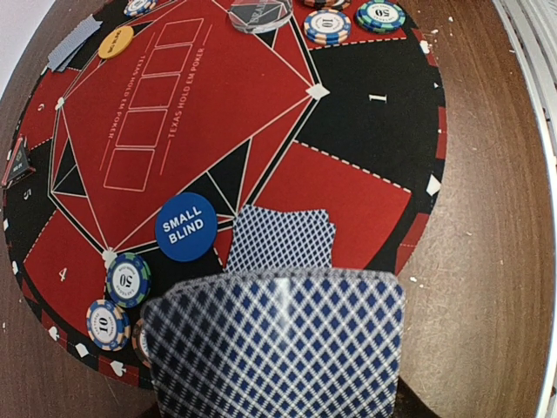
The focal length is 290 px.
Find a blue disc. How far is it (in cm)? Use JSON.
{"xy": [185, 226], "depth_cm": 19.3}
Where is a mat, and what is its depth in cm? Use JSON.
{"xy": [348, 96], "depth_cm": 20.1}
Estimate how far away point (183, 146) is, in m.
0.211
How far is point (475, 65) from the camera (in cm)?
19.7
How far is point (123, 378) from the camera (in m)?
0.182
